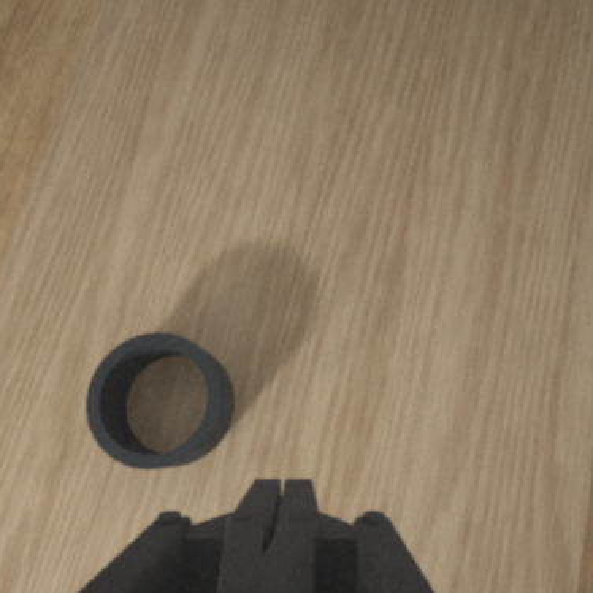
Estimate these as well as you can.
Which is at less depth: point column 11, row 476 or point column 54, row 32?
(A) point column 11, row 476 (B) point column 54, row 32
A
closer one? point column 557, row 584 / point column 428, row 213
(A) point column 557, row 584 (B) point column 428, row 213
A
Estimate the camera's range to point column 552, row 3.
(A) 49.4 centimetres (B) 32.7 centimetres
A
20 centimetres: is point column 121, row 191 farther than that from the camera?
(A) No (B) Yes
B
